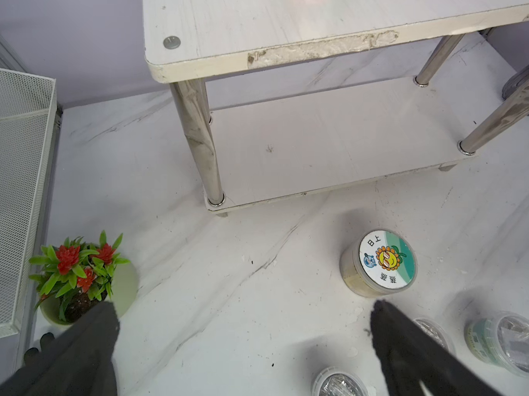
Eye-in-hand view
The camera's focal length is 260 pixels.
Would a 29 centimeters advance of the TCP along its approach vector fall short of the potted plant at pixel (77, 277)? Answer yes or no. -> no
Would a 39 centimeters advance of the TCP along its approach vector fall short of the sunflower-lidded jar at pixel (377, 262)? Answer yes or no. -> no
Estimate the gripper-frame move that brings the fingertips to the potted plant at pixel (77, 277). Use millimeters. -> 197 millimeters left; 153 millimeters down; 154 millimeters forward
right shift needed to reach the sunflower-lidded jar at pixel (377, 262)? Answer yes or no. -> yes
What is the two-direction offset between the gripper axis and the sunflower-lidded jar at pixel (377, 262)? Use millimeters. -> 183 millimeters right; 184 millimeters down
